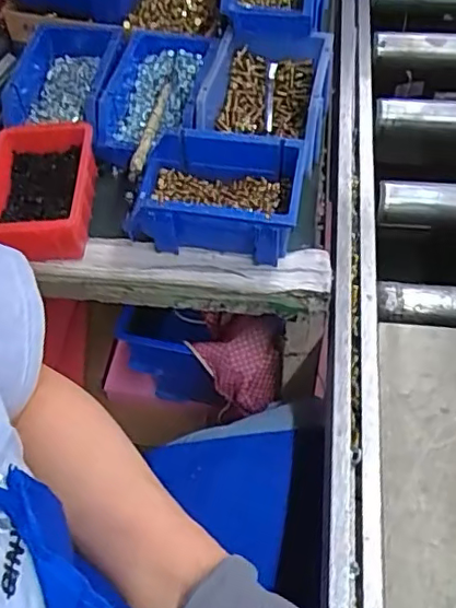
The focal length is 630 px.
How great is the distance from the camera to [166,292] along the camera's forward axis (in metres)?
0.597

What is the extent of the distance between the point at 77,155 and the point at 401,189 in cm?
35.7

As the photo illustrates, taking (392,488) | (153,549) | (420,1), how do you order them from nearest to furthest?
(153,549) → (392,488) → (420,1)

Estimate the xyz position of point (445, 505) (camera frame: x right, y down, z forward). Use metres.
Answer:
(0.169, 0.157, 0.485)

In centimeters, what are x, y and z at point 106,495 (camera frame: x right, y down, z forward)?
(-7.2, 11.3, 37.4)

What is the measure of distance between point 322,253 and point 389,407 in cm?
15.9

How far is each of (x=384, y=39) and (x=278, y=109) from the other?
0.920ft

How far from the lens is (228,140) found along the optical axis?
23.50 inches

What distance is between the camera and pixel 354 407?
0.547 meters

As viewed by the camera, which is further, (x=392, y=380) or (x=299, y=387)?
(x=299, y=387)

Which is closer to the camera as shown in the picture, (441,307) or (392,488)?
(392,488)

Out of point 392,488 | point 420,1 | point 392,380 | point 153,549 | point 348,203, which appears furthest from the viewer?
point 420,1

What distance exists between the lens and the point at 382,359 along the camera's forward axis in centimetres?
56.5

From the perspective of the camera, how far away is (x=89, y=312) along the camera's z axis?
1006 mm

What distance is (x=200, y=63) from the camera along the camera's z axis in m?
0.697

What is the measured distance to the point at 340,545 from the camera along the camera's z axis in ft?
1.564

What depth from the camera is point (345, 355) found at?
56.5 centimetres

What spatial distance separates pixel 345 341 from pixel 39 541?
0.359 m

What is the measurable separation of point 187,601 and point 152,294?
1.060ft

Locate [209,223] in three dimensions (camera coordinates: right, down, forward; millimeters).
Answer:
(-18, -76, 598)

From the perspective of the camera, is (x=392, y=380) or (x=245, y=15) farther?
(x=245, y=15)

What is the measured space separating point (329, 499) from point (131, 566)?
0.666 feet

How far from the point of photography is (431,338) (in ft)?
1.880
